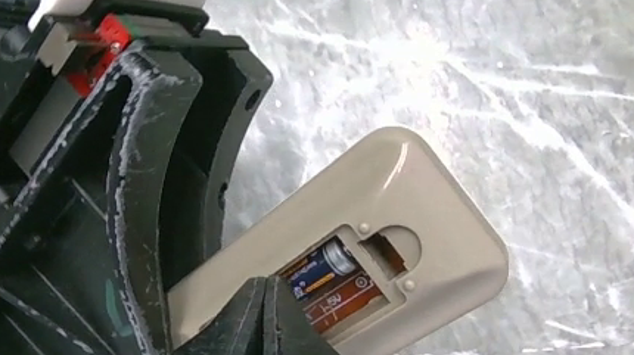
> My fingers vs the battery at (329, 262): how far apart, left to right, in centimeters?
Right by 1.6 cm.
